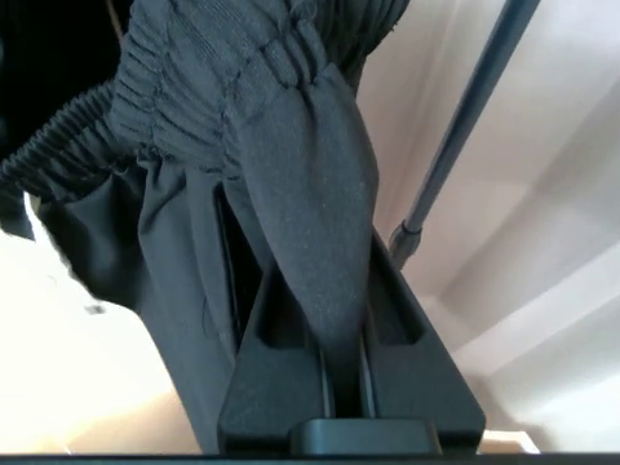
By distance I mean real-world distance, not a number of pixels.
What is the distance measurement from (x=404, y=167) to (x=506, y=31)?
597 mm

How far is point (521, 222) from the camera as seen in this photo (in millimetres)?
723

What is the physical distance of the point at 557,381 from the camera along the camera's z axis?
0.92m

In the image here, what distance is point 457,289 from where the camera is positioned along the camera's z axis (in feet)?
3.25

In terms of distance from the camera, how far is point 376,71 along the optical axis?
632 mm

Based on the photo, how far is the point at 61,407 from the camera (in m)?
1.11

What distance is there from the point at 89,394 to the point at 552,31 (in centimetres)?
130.0

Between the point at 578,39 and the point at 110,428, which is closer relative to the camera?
the point at 578,39

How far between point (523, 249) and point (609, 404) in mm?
413

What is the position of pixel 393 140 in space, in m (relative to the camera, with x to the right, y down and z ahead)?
(0.150, -0.168, 0.766)

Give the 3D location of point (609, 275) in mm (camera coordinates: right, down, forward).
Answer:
(445, 64, 637)

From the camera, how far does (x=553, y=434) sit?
3.574ft

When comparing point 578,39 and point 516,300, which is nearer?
point 578,39

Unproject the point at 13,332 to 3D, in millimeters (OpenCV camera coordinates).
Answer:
(-885, 299, 1194)

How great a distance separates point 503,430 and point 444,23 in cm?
116.0

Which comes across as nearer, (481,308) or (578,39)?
(578,39)

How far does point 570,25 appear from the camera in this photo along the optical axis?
42.9 centimetres

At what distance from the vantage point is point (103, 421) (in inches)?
43.62

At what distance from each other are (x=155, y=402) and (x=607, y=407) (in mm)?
1085

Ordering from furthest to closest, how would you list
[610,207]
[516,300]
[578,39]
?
[516,300] > [610,207] > [578,39]

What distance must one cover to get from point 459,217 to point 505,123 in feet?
0.81

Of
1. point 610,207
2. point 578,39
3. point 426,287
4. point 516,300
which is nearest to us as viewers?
point 578,39

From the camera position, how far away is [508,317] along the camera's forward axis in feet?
2.82
